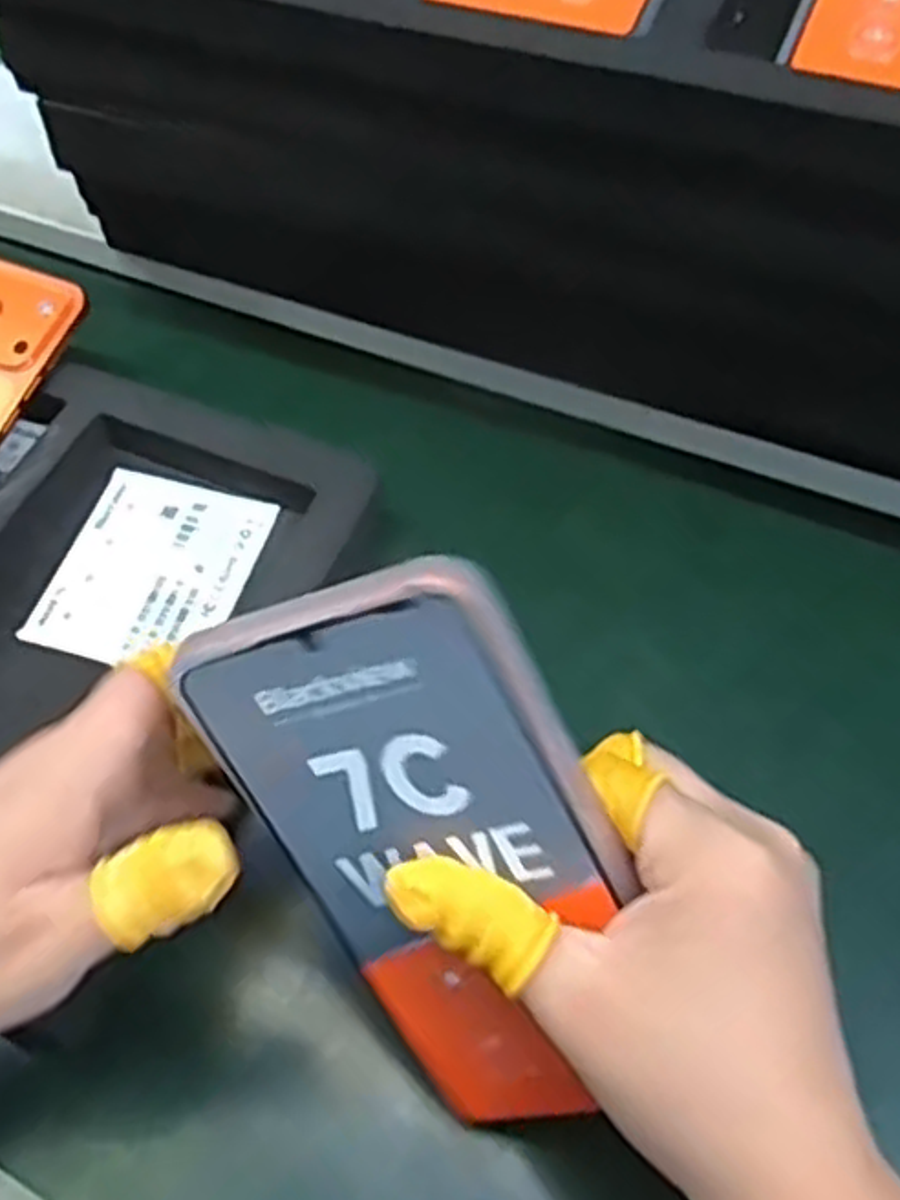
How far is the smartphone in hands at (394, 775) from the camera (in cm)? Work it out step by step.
Opposite edges: (310, 594), (592, 1114)
True size ≈ 14.0 cm
Size in the image = √((592 − 310)² + (1114 − 594)²) = 592 px
Focal length ≈ 1080 px
Depth = focal length × true size / size in the image = 1080 × 14.0 / 592 = 25.5 cm
